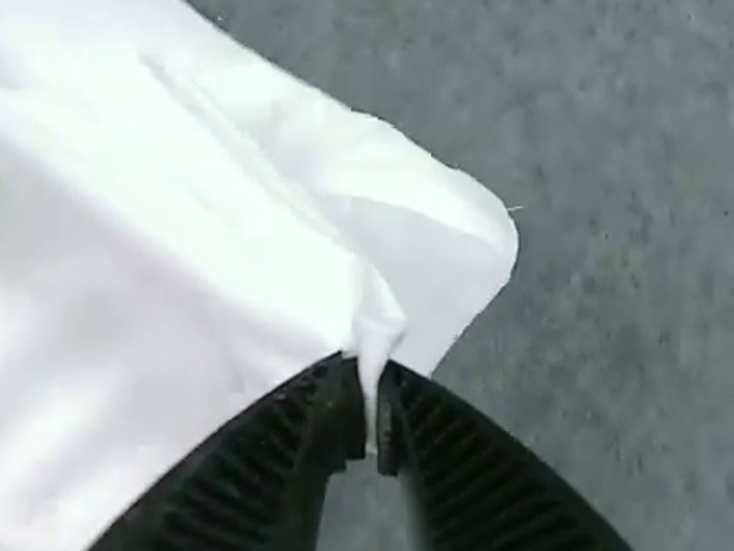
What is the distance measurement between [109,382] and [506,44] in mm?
195

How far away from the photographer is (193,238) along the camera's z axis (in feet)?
0.554

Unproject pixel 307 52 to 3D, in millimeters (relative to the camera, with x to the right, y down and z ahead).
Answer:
(-21, -79, 270)

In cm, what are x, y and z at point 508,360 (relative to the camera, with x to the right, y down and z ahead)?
(5.8, 3.5, 31.0)

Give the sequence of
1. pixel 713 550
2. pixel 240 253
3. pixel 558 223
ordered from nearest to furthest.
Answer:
pixel 240 253 → pixel 558 223 → pixel 713 550

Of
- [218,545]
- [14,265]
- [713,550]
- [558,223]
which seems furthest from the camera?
[713,550]

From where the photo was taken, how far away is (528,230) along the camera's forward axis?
12.14 inches

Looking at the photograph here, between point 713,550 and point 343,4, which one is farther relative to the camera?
point 713,550

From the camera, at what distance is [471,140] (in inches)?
11.63

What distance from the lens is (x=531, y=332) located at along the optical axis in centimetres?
31.3

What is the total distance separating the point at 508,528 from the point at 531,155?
0.767 ft

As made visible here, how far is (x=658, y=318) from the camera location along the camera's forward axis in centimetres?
33.7

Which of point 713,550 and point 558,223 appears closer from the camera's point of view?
point 558,223

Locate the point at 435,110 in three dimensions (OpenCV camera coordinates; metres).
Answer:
(0.026, -0.063, 0.289)

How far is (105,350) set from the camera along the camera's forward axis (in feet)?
0.679

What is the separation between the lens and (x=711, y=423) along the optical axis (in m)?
0.353

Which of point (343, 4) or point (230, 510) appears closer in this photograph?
point (230, 510)

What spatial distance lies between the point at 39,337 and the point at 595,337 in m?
0.220

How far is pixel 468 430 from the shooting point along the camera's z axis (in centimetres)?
11.3

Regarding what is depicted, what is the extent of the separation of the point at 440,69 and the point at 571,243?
0.303ft

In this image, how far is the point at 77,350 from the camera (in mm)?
207

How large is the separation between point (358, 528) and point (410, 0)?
0.659ft

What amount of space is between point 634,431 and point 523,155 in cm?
13.7
